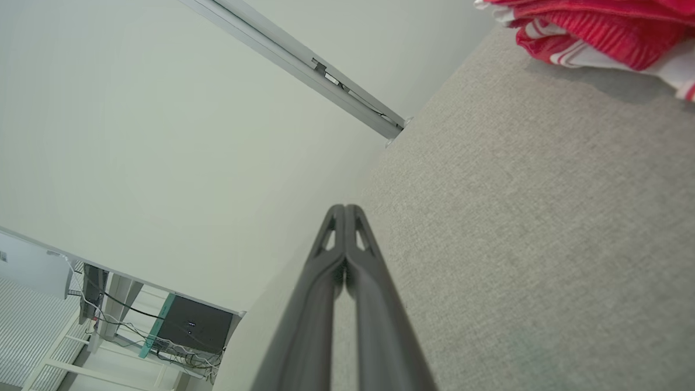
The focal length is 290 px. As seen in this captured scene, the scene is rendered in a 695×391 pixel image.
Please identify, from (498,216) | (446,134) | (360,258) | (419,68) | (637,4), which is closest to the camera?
(360,258)

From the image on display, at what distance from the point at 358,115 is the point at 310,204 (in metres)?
0.310

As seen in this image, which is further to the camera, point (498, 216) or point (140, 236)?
point (140, 236)

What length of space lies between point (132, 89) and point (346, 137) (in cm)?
51.6

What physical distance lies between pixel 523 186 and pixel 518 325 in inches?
3.45

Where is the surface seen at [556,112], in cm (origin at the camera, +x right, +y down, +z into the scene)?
(14.3, -5.7, 19.3)

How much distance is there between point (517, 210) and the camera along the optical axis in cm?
18.3

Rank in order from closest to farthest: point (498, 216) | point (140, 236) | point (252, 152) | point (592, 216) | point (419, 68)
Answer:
1. point (592, 216)
2. point (498, 216)
3. point (419, 68)
4. point (252, 152)
5. point (140, 236)

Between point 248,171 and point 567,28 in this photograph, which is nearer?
point 567,28

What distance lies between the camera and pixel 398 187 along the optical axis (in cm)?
32.8

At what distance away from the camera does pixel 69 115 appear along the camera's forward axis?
686mm

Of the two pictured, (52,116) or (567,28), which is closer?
(567,28)

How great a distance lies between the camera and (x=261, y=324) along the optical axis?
537mm

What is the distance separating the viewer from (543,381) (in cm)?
13.2

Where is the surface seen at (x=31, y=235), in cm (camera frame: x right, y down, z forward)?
(-106.9, 13.6, 91.0)

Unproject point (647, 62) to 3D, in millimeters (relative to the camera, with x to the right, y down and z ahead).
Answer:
(147, -65, 132)

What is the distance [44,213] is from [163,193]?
42.4 centimetres

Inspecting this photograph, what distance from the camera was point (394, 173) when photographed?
1.167 ft

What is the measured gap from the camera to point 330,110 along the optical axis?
2.285 ft

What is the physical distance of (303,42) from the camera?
0.606 meters

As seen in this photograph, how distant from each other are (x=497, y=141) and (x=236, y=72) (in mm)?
605

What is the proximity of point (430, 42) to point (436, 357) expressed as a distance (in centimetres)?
61.1

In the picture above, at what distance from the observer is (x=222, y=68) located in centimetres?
63.6
